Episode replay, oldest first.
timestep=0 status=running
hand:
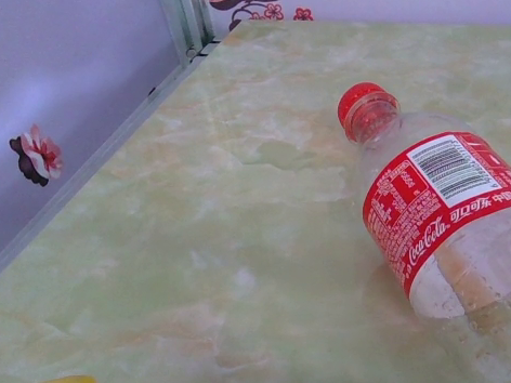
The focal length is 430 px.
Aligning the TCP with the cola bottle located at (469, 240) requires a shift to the right.
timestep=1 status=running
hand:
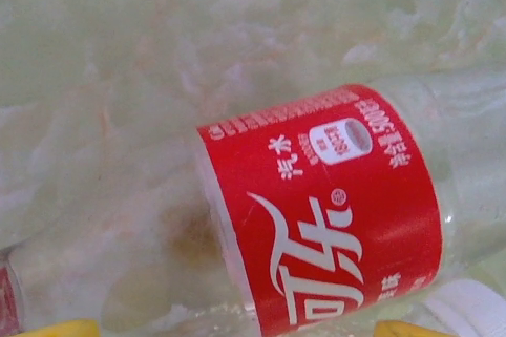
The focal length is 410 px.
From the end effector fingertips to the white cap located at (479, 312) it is 3 in.
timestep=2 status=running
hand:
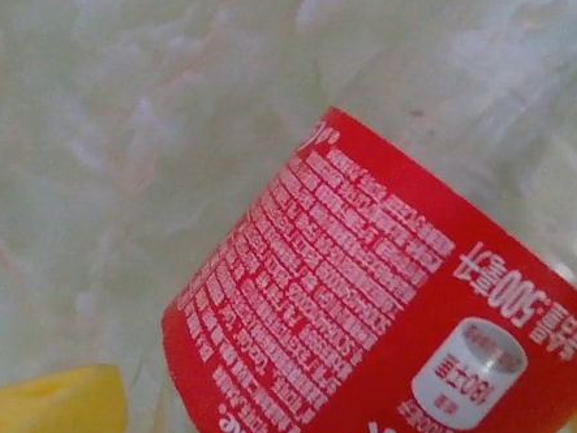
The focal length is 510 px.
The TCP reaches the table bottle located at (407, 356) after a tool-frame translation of 0 in right, 1 in up and 1 in back.
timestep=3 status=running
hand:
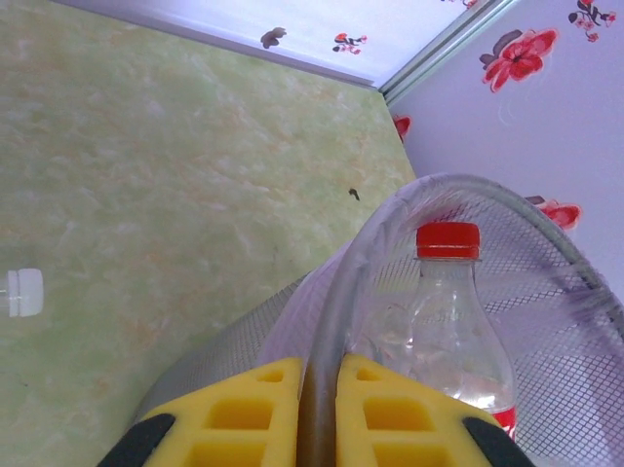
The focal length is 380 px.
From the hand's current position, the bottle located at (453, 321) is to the right.
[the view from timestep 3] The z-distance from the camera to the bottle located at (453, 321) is 7 in.
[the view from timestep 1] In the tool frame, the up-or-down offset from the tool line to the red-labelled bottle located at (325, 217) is 1 in up.
